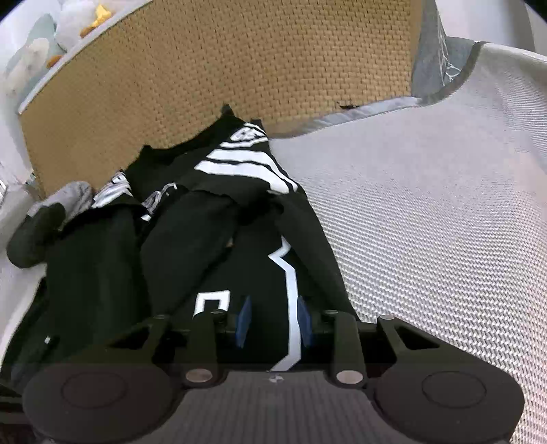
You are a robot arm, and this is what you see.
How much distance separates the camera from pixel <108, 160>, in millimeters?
472 millimeters.
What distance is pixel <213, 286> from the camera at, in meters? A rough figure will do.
0.20 meters.
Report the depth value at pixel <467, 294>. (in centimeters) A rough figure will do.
13 centimeters.
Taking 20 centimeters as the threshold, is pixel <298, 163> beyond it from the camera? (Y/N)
Y.
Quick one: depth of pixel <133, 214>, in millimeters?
290 millimeters.
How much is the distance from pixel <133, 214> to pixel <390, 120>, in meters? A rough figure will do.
0.40 meters.
